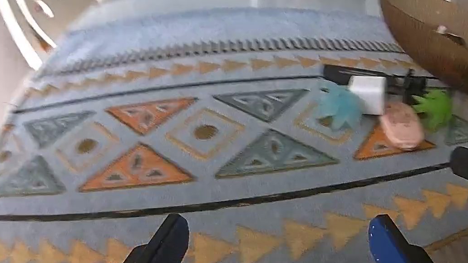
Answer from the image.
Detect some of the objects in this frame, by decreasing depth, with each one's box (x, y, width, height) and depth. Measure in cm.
green spiky toy: [413, 89, 39, 43], 22.4 cm
light blue spiky toy: [315, 82, 47, 49], 21.3 cm
pink oval object: [379, 102, 45, 49], 21.3 cm
white cube: [348, 76, 38, 40], 21.2 cm

